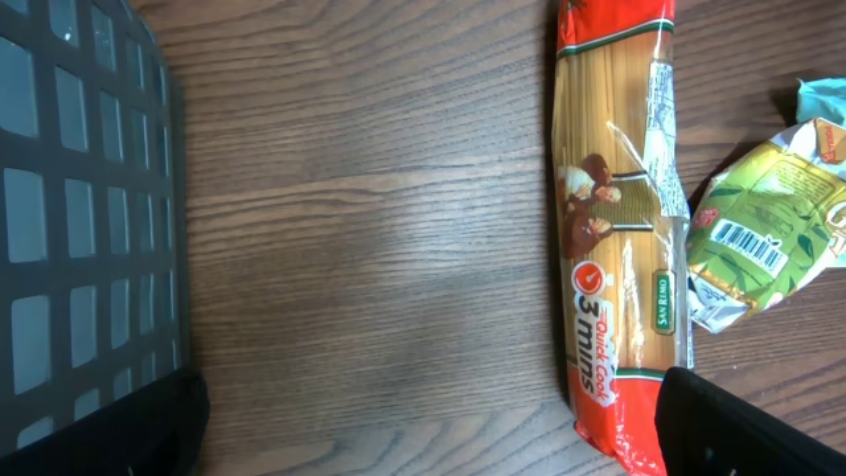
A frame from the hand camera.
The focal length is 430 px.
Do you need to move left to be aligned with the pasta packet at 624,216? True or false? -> false
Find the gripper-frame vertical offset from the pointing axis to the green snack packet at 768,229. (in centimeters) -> down 2.7 cm
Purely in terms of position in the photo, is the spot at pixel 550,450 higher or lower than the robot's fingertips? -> lower
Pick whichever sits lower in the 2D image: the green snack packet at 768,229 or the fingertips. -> the fingertips
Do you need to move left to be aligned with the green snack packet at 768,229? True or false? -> false
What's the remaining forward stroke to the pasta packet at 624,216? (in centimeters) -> 13.4 cm
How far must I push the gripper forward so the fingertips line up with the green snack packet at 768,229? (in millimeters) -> 145 mm
